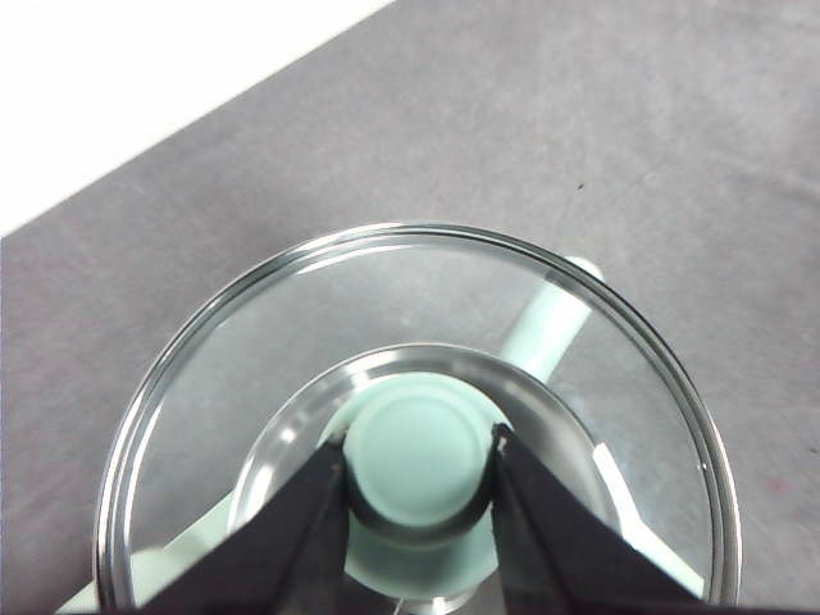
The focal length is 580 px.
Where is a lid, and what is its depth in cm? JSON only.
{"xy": [459, 329], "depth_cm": 43.5}
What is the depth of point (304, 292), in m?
0.455
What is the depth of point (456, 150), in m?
0.508
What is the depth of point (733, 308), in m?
0.434
